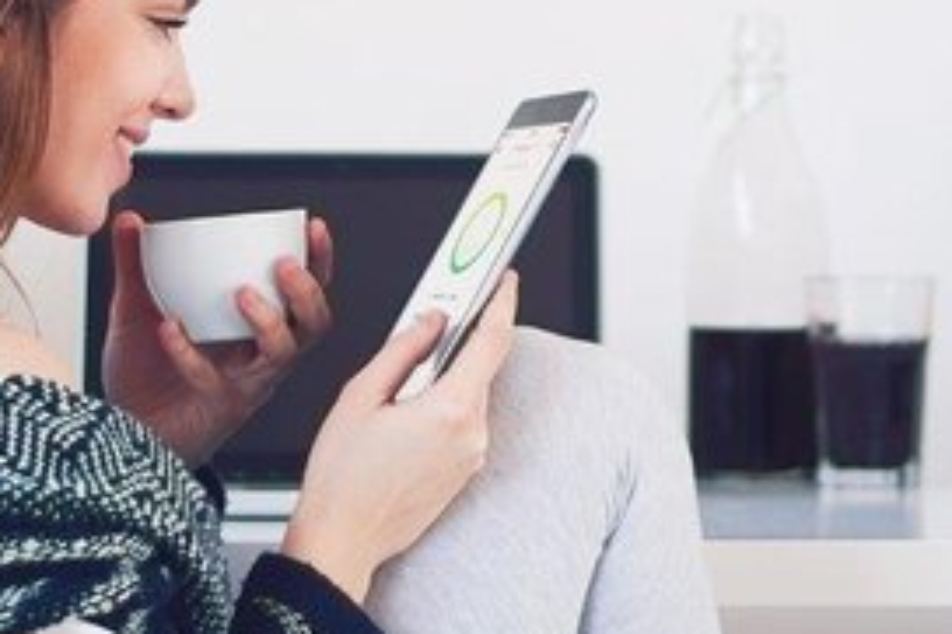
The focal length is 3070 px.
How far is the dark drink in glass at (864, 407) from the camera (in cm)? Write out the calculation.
Opposite edges: (899, 338), (899, 483)
Real span ~ 10.7 cm
Span in pixels = 483 - 338 = 145 px
Distance = focal length * real span / span in pixels = 3070 * 10.7 / 145 = 226.5 cm
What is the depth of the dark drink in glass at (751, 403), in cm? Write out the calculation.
Opposite edges: (751, 328), (751, 478)
Real span ~ 11.4 cm
Span in pixels = 478 - 328 = 150 px
Distance = focal length * real span / span in pixels = 3070 * 11.4 / 150 = 233.3 cm
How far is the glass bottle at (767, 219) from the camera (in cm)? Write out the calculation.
Opposite edges: (756, 16), (756, 478)
Real span ~ 36.6 cm
Span in pixels = 478 - 16 = 462 px
Distance = focal length * real span / span in pixels = 3070 * 36.6 / 462 = 243.2 cm
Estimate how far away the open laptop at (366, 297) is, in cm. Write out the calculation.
Opposite edges: (82, 320), (600, 320)
Real span ~ 39.8 cm
Span in pixels = 600 - 82 = 518 px
Distance = focal length * real span / span in pixels = 3070 * 39.8 / 518 = 235.9 cm
